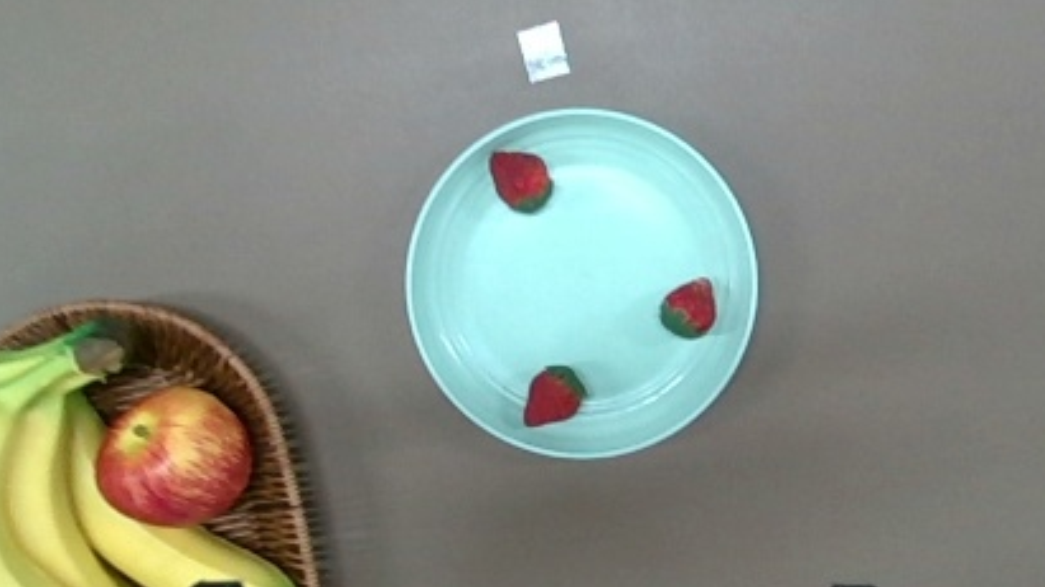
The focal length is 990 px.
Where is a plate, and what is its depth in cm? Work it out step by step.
Location: (519, 293)
Opposite edges: (408, 284), (756, 284)
Size in pixels = 756 − 408 = 348 px
Actual size ≈ 19.5 cm
Distance = focal length × actual size / size in pixels = 990 × 19.5 / 348 = 55.5 cm
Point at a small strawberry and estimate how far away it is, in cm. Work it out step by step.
Location: (525, 184)
Opposite edges: (513, 152), (533, 213)
Size in pixels = √((533 − 513)² + (213 − 152)²) = 64 px
Actual size ≈ 3.5 cm
Distance = focal length × actual size / size in pixels = 990 × 3.5 / 64 = 54.1 cm
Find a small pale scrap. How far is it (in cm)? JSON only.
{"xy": [540, 44], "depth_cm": 56.6}
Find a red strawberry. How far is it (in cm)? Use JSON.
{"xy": [558, 390], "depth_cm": 55.2}
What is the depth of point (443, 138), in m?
0.571
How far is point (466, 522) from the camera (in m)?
0.589
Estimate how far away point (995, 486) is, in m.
0.584
